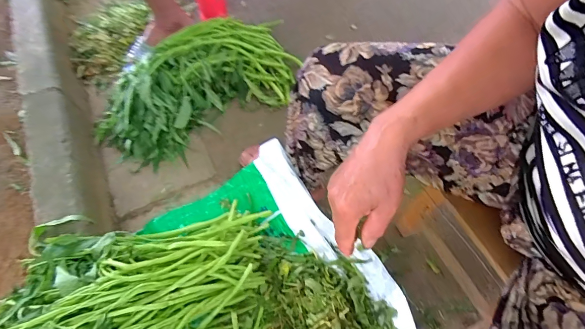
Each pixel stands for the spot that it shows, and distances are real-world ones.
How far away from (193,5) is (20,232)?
0.823 m

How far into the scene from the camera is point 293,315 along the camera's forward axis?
63.5cm

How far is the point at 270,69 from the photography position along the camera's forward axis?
0.900 meters

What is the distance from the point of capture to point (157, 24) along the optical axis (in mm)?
983

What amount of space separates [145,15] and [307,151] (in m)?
0.857

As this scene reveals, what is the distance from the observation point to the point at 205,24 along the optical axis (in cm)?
89.8

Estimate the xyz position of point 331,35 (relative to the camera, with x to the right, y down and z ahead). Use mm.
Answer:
(116, -387, 1029)

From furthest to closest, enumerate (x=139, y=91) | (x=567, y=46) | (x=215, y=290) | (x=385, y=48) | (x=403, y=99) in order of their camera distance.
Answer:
(x=139, y=91), (x=215, y=290), (x=385, y=48), (x=403, y=99), (x=567, y=46)

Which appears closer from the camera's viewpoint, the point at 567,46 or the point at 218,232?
the point at 567,46

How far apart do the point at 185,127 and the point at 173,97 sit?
0.081m

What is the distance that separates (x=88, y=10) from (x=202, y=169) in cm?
75.6

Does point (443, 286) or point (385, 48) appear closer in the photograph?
point (385, 48)

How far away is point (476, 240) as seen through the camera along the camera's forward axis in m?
0.463

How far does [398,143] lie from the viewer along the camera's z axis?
0.316 m

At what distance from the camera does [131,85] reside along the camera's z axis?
0.818 m

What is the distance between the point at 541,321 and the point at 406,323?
0.329 metres

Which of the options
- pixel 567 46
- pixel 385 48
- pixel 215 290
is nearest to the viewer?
pixel 567 46

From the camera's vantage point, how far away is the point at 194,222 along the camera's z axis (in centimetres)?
76.9

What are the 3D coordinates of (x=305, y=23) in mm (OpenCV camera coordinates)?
(38, -421, 1027)

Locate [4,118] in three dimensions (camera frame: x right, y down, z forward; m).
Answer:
(-0.770, -0.123, 0.900)

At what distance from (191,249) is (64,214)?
0.856 feet

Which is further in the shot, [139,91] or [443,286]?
[139,91]

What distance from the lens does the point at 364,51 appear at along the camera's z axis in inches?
15.64
